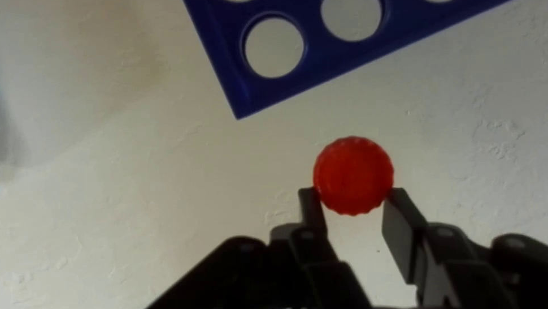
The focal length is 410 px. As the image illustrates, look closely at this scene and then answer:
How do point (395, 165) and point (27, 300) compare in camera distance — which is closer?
point (395, 165)

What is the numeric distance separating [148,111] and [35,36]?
0.370 ft

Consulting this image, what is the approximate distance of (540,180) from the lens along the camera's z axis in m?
0.352

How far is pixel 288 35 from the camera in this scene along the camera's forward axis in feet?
1.139

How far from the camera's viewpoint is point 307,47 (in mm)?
166

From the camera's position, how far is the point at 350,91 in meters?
0.350

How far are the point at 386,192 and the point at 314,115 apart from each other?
19.9 centimetres

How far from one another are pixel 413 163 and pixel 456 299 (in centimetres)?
27.7

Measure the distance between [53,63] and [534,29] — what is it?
0.403 m

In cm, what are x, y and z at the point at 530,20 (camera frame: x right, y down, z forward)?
(20.9, -11.0, 33.8)

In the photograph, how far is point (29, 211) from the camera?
37.6 centimetres

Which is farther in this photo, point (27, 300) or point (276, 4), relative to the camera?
point (27, 300)

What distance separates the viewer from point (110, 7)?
351mm

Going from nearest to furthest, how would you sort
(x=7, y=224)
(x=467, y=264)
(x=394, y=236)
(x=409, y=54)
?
(x=467, y=264), (x=394, y=236), (x=409, y=54), (x=7, y=224)

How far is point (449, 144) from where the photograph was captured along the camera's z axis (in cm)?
35.1

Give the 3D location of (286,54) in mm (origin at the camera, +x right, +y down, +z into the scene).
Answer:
(11, -84, 349)

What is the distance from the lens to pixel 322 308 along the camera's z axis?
8.6cm

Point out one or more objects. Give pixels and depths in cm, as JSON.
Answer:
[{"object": "red token", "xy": [353, 174], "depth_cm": 16.7}]
